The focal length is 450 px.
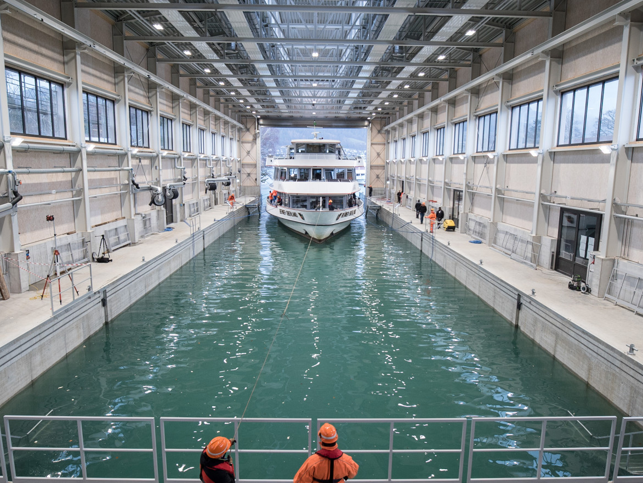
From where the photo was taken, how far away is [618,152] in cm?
995

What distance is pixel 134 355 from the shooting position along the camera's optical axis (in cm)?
931

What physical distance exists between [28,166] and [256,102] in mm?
24758

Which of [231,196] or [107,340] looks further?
[231,196]

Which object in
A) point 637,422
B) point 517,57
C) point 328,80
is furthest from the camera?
point 328,80

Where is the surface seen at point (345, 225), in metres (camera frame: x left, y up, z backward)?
(-1.23, 0.80, -23.37)

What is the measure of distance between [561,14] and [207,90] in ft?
75.2

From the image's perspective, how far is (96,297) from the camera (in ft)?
34.6

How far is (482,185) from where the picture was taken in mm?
18615

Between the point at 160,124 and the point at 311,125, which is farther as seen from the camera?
the point at 311,125

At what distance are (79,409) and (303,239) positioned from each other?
1622 cm

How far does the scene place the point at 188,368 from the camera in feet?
28.4

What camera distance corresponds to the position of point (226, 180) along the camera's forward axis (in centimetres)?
3394

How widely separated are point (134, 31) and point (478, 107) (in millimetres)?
14295

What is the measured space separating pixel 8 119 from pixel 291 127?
36.3 meters

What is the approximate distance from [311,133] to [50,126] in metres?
58.1

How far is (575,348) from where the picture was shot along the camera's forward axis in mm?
8413

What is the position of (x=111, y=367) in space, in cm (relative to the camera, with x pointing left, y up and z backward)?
(405, -243, -879)

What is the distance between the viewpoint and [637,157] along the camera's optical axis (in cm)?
976

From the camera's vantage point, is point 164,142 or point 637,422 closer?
point 637,422

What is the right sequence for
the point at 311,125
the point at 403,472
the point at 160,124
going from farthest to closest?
the point at 311,125 > the point at 160,124 > the point at 403,472

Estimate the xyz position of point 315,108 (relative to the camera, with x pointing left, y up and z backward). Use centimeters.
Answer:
(47, 1105, -3772)

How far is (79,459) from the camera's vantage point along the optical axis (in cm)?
596
